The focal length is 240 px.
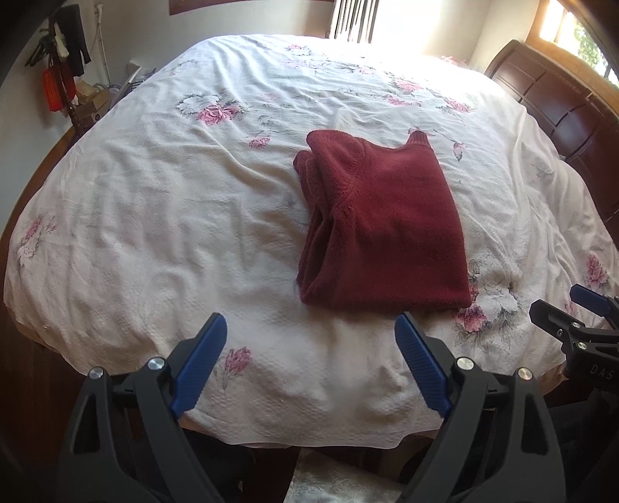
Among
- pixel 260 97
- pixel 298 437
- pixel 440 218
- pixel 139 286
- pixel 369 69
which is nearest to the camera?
pixel 298 437

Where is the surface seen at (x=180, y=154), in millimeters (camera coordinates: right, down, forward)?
(-251, -191, 377)

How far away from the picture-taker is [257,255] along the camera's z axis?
0.988 feet

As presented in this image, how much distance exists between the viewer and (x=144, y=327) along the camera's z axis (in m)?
0.22

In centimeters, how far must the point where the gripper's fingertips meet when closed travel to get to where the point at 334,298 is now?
12.6

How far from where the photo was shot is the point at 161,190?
0.33 m

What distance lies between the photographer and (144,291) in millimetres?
247

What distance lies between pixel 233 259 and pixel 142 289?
132 mm

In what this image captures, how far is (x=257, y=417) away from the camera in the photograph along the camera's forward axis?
0.21 meters

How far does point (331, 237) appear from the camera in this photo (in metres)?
0.25

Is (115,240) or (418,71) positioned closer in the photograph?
(115,240)

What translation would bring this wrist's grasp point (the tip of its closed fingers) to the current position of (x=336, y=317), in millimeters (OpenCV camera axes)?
(29, 37, 136)

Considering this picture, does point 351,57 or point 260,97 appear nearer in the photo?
point 260,97

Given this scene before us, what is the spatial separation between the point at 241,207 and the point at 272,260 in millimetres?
98

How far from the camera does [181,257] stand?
0.928 feet

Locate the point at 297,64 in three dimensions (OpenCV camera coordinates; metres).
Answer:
(-0.058, -0.777, 0.745)

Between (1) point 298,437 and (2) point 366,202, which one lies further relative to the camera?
(2) point 366,202

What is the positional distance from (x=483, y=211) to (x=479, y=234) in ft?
0.25

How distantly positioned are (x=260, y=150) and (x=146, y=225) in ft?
0.79

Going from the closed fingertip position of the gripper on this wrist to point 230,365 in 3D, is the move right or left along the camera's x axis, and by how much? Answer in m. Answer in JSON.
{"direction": "left", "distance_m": 0.085}

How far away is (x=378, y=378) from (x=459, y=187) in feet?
1.29

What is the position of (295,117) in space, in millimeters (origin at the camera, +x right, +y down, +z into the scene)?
(-38, -319, 488)

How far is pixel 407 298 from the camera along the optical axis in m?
0.27

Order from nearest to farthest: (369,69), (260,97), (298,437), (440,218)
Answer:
(298,437) < (440,218) < (260,97) < (369,69)

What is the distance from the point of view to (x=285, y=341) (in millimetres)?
248

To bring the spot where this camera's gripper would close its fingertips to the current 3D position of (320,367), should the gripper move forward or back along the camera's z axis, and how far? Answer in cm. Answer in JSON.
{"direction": "forward", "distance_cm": 10.5}

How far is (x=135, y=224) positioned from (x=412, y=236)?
0.40 metres
